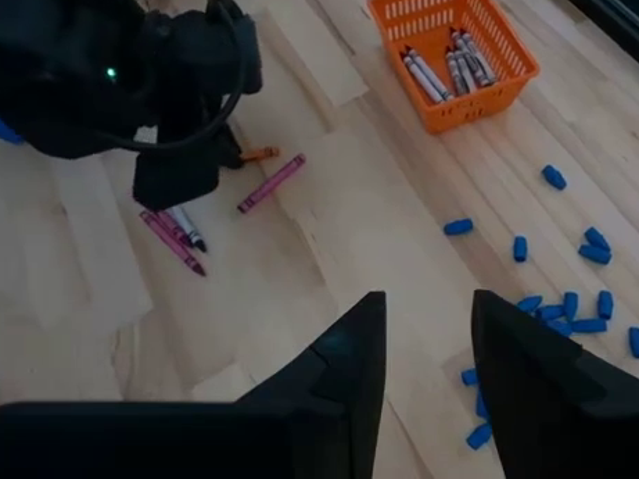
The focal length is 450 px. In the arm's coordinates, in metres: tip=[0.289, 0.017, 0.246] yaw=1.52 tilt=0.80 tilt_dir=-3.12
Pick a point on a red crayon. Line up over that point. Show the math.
Red crayon: at (154, 227)
Going straight down, the gripper lands at: (424, 400)
Offset right in the image ≈ -0.241 m
Offset up in the image ≈ 0.150 m
Image right, in the arm's axes = (cos(yaw), sin(yaw)) = (cos(1.52), sin(1.52)) = (0.051, 0.999)
Image up, in the arm's axes = (-sin(yaw), cos(yaw)) = (-0.999, 0.051)
Move = offset right × image right + offset up × image up = -0.241 × (0.051, 0.999) + 0.150 × (-0.999, 0.051) = (-0.162, -0.233) m
Goal = tip + move = (0.289, 0.017) + (-0.162, -0.233) = (0.127, -0.216) m
Distance to move = √((-0.162)² + (-0.233)²) = 0.284 m
Lined up before the move (within 0.02 m)? 0.284 ≥ 0.02, so no
